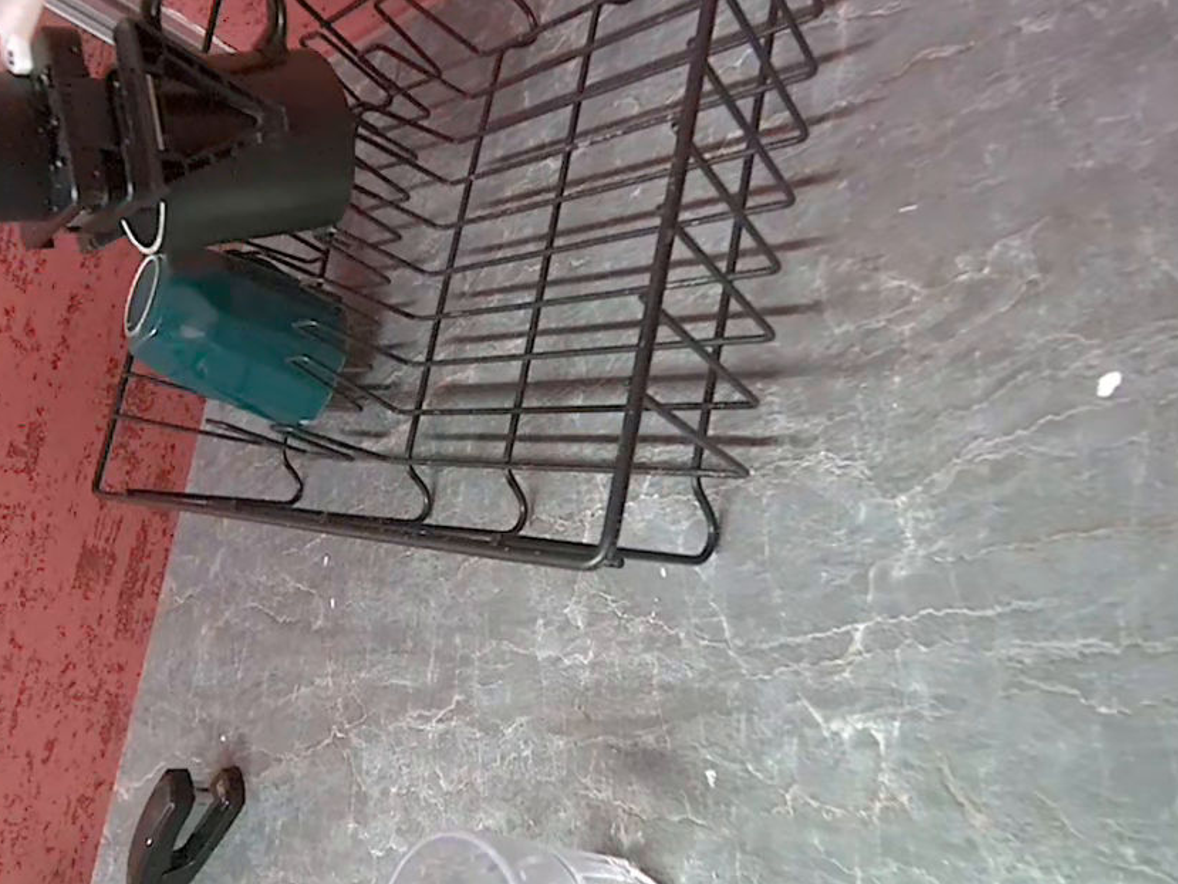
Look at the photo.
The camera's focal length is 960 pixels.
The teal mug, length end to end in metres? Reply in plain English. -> I make the teal mug about 0.124 meters.
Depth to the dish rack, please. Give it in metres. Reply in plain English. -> Depth: 0.527 meters.
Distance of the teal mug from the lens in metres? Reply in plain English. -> About 0.544 meters from the camera.
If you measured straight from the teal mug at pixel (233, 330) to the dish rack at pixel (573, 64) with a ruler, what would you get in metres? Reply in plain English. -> Looks like 0.234 meters.
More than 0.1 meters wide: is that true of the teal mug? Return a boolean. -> false
